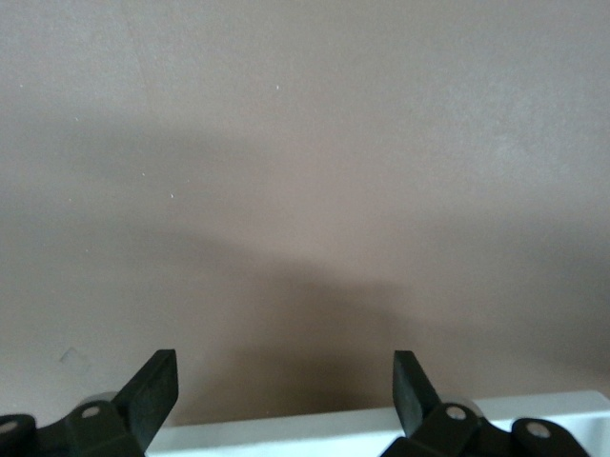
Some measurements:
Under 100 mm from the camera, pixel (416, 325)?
no
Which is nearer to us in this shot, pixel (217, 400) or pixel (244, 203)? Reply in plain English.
The closer one is pixel (244, 203).
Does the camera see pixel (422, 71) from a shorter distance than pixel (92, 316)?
yes
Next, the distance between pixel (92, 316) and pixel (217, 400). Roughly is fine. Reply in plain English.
approx 126 mm
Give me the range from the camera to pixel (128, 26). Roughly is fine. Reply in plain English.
Somewhere near 243 mm.
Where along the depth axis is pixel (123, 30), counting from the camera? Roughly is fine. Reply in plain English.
243 mm or so.
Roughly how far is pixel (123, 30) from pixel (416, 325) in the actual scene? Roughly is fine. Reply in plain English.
approx 299 mm
